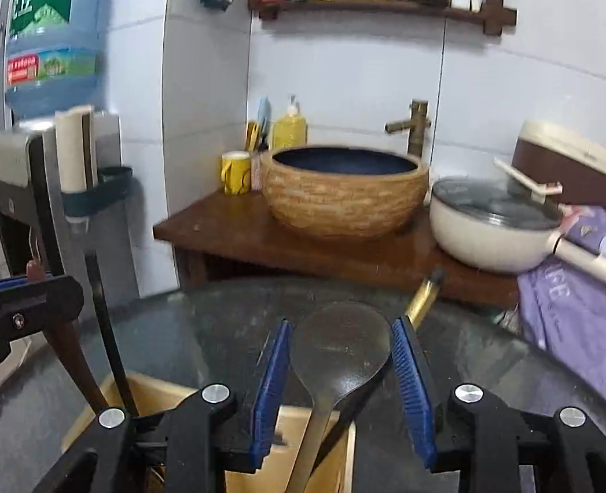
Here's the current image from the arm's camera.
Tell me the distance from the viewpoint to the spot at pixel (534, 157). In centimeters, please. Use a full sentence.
The distance between the lens and the spot at pixel (534, 157) is 67.2 cm.

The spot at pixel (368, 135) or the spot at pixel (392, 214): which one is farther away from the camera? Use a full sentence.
Between the spot at pixel (368, 135) and the spot at pixel (392, 214), the more distant from the lens is the spot at pixel (368, 135).

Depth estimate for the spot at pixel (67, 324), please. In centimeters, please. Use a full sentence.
The range from the camera to the spot at pixel (67, 324) is 12.5 cm.

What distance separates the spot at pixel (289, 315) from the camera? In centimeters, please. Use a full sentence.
The spot at pixel (289, 315) has a depth from the camera of 50.7 cm.

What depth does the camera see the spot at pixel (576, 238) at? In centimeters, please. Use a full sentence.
The spot at pixel (576, 238) sits 52.0 cm from the camera.

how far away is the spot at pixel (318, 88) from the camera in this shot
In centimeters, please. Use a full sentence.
Along the camera's viewing axis, the spot at pixel (318, 88) is 98.8 cm out.

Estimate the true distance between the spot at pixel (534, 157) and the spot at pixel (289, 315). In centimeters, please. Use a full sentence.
The vector from the spot at pixel (534, 157) to the spot at pixel (289, 315) has a length of 64.5 cm.

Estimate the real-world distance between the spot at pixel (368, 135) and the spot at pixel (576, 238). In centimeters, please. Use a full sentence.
The 3D distance between the spot at pixel (368, 135) and the spot at pixel (576, 238) comes to 65.0 cm.

